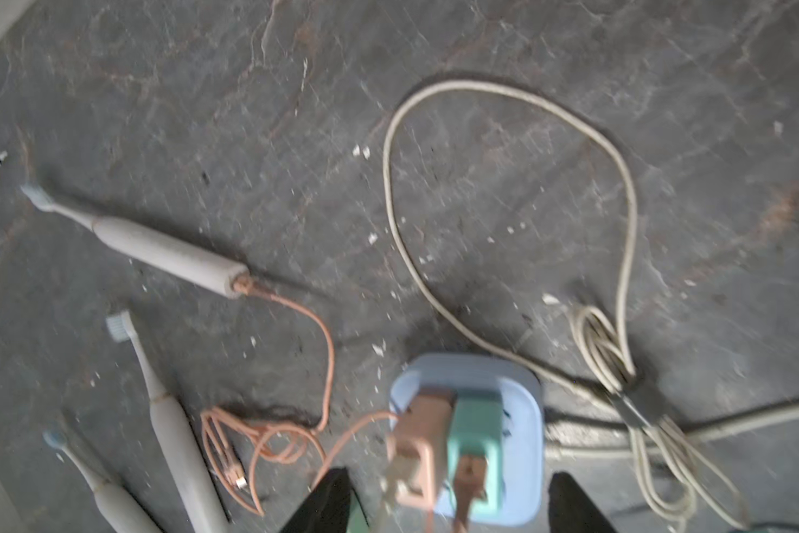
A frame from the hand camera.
Along the approach direction, how far must the gripper still advance to reach the green adapter at (477, 422) (inches)? Round it. Roughly 3in ahead of the tips.
You're trying to reach the green adapter at (477, 422). Move left or right? Right, that's it.
